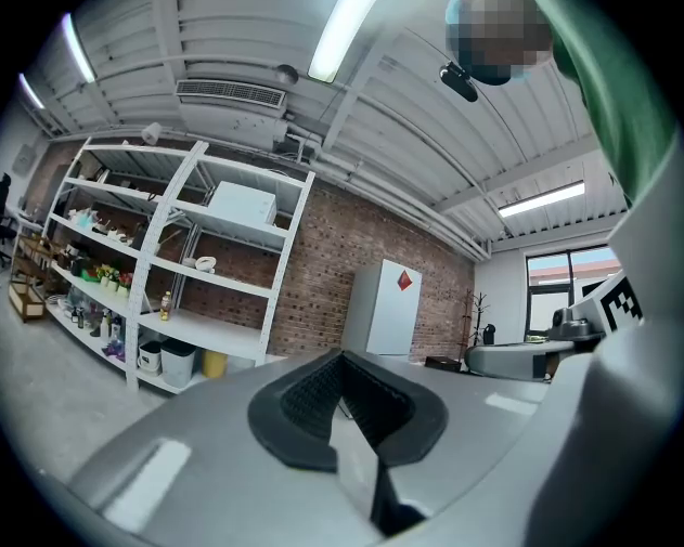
camera depth of pixel x=245, y=192: 1.0 m
pixel x=451, y=348 camera depth: 2.7 m
pixel x=451, y=348 distance from pixel x=424, y=278: 1.6 m
far object pixel x=437, y=183 vs pixel x=455, y=258: pixel x=455, y=258
line length pixel x=245, y=192 to pixel x=256, y=313: 1.1 m
